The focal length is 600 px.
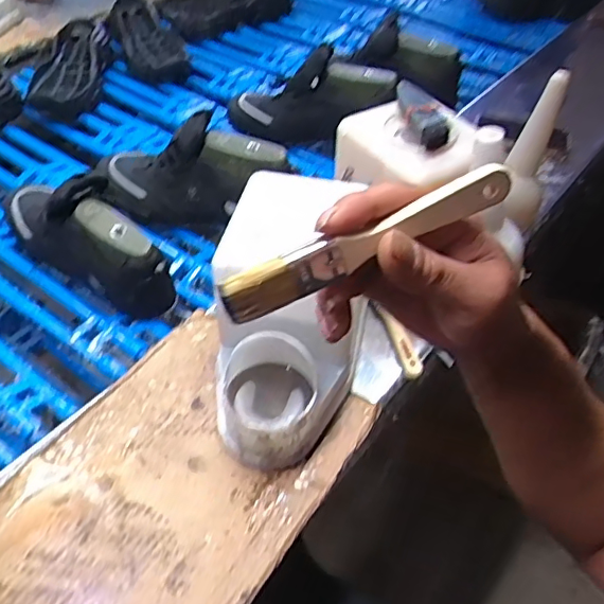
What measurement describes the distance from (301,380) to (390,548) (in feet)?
3.17

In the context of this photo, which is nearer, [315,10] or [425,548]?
[425,548]

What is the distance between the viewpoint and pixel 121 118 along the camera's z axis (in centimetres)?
107.5

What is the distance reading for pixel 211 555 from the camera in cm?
50.1

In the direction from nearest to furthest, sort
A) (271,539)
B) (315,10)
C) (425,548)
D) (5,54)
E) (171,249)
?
1. (271,539)
2. (171,249)
3. (5,54)
4. (425,548)
5. (315,10)

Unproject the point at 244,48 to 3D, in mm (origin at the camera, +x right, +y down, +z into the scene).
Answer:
(-127, -560, 1322)

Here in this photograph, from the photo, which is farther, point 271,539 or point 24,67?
point 24,67

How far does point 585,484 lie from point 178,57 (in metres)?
1.05

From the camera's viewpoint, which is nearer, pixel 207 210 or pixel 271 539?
pixel 271 539

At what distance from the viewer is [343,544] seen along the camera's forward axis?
138.0 centimetres

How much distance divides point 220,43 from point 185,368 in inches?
37.44

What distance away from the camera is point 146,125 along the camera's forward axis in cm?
105.3

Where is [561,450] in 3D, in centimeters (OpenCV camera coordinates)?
(18.1, 10.4, 41.9)

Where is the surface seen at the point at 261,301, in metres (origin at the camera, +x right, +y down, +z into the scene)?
(-0.020, 0.000, 0.291)

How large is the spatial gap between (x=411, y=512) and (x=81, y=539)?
39.93 inches

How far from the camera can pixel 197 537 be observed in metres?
0.51

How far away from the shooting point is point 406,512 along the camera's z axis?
1379 millimetres

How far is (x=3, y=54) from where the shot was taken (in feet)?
3.94

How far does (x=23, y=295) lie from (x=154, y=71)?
61.0 cm

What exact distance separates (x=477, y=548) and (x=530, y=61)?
1084 millimetres

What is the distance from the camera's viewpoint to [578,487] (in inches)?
17.03

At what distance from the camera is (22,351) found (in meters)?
0.94

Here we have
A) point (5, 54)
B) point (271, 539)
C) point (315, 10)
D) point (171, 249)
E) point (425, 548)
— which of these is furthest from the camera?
point (315, 10)
